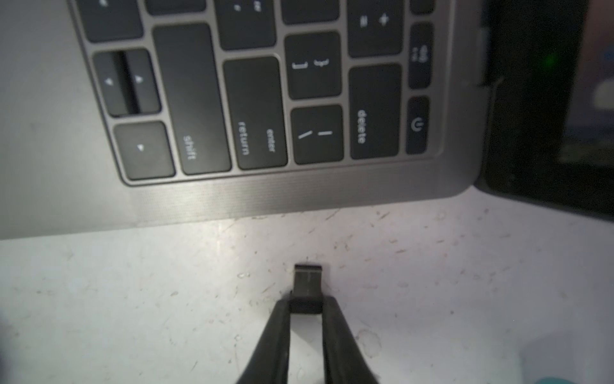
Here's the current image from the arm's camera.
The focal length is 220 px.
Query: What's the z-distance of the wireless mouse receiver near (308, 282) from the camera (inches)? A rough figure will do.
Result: 4 in
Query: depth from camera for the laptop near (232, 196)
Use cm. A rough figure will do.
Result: 8 cm
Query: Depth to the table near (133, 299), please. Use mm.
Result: 94 mm
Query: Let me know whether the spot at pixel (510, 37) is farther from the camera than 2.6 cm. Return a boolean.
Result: true
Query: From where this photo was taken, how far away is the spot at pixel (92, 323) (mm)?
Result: 97 mm
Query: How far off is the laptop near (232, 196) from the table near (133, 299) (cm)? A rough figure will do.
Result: 7 cm
